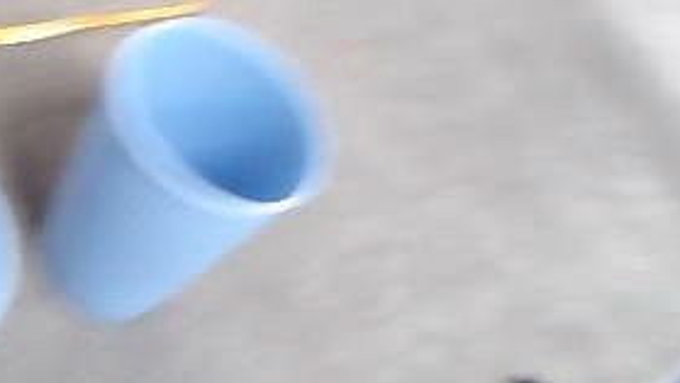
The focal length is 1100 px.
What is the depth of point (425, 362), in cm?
51.5
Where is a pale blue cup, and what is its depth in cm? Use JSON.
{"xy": [201, 145], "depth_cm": 43.9}
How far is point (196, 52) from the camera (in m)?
0.409
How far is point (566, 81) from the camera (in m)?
0.707
